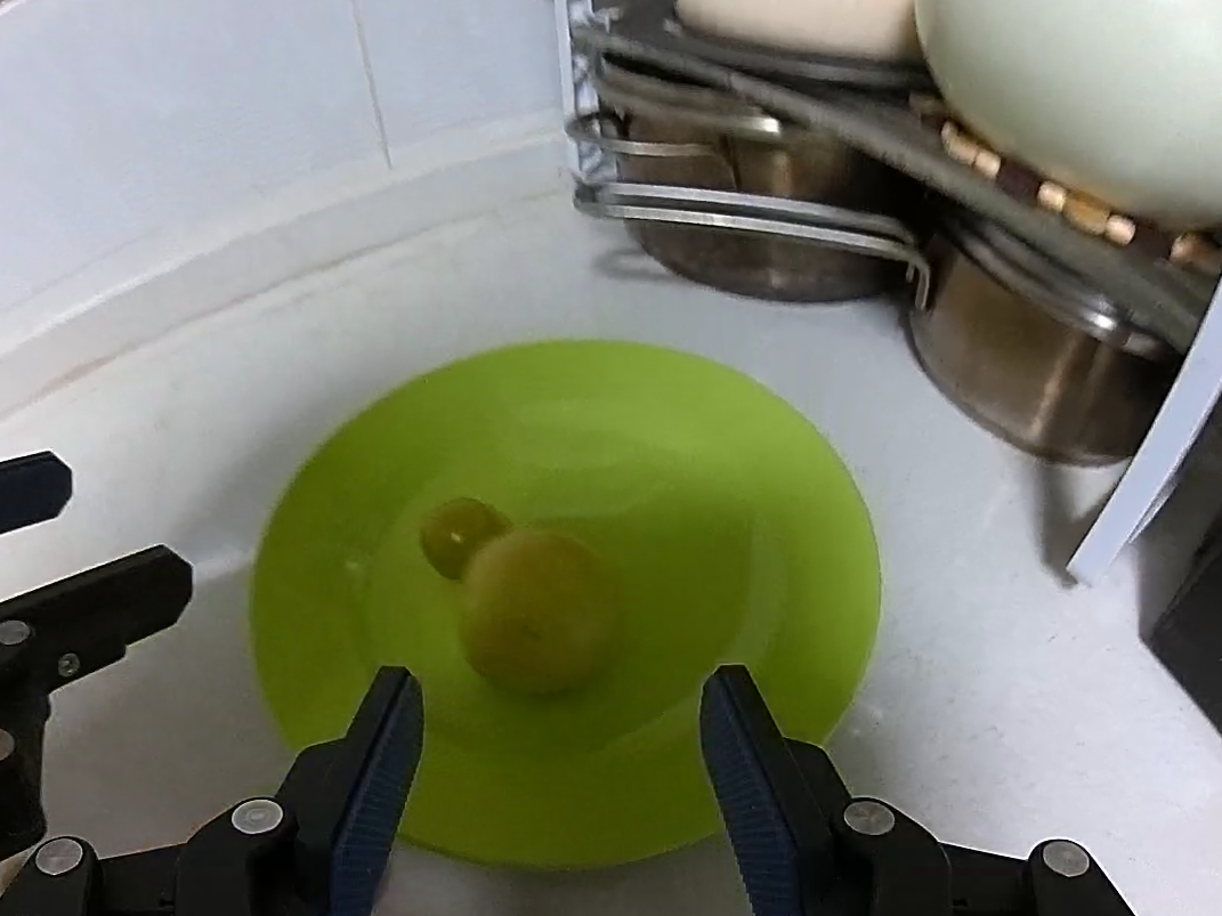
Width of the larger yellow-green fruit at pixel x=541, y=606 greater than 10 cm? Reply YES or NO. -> NO
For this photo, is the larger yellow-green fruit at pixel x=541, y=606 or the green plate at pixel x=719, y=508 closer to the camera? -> the larger yellow-green fruit
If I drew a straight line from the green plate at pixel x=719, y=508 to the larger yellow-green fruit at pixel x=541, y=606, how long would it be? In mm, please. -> 91 mm
